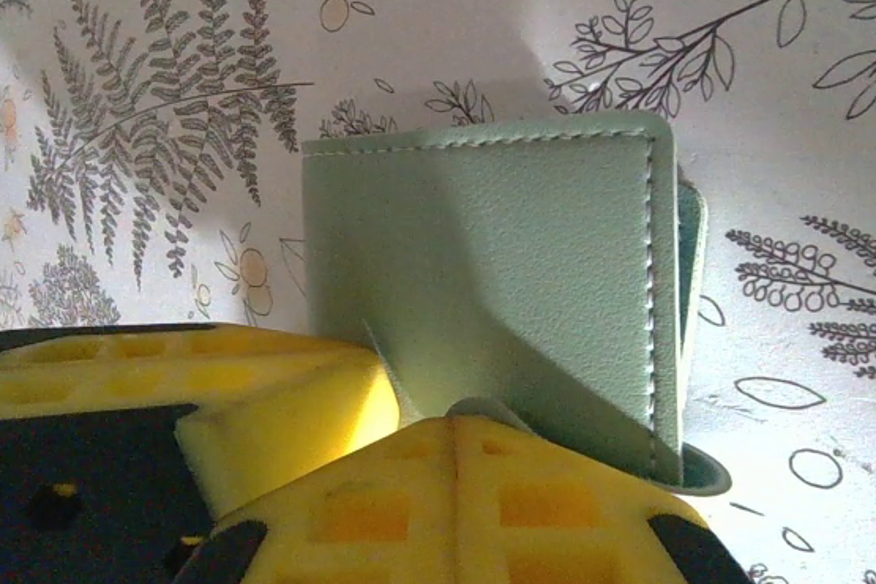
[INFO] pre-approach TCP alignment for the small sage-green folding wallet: 1 cm right, then 3 cm up.
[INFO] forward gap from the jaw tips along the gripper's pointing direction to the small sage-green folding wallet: 1 cm.
